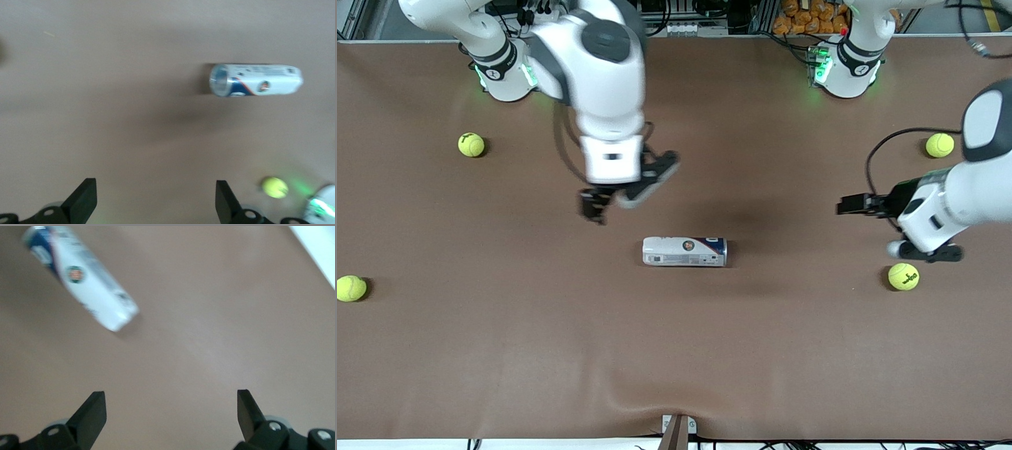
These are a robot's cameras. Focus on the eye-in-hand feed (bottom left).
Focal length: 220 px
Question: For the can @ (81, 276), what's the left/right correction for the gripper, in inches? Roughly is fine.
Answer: left: 7 inches

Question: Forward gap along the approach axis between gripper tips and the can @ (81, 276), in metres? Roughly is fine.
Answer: approx. 0.25 metres

